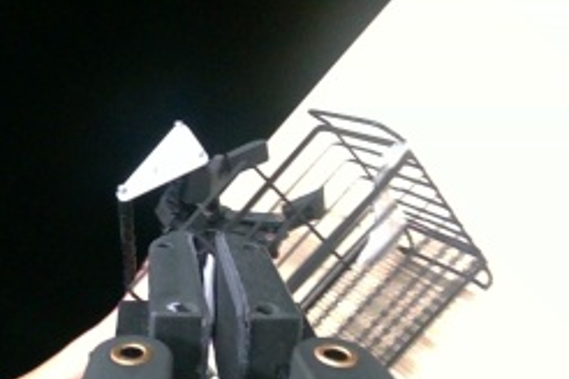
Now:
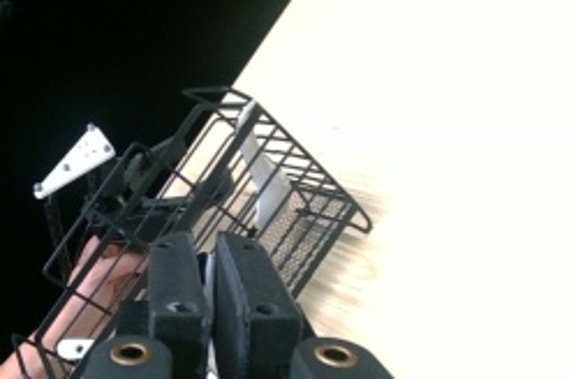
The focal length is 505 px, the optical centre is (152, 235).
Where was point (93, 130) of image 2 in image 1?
[182, 129]
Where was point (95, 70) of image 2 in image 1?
[153, 41]
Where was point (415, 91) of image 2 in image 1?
[556, 133]
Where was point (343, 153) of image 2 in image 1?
[457, 190]
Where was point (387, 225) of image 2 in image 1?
[507, 282]
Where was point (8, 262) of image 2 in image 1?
[40, 228]
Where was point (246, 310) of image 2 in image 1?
on the gripper
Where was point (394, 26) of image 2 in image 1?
[530, 50]
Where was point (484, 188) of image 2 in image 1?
out of view
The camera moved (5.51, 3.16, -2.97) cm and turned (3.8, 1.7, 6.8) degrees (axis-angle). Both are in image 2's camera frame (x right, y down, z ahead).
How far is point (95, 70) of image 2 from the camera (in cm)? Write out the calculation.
In image 1: (153, 41)
Lens distortion: small
With the camera's turn undone = (153, 41) rotated by (-3.8, -1.7, -6.8) degrees = (118, 80)
Parallax in x = 118 − 95 = 23 px
Pixels from centre = 118 − 152 = -34 px
Depth = (focal length × move right − pixels from centre × move ahead) ÷ parallax = (505 × 5.51 − (-34) × (-2.97)) ÷ 23 = (2782.55 − 100.98) ÷ 23 = 2681.57 ÷ 23 = 116.6 cm
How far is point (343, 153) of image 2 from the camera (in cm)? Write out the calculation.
In image 1: (457, 190)
Lens distortion: small
With the camera's turn undone = (457, 190) rotated by (-3.8, -1.7, -6.8) degrees = (430, 190)
Parallax in x = 430 − 343 = 87 px
Pixels from centre = 430 − 152 = 278 px
Depth = (focal length × move right − pixels from centre × move ahead) ÷ parallax = (505 × 5.51 − 278 × (-2.97)) ÷ 87 = (2782.55 − (-825.66)) ÷ 87 = 3608.21 ÷ 87 = 41.5 cm
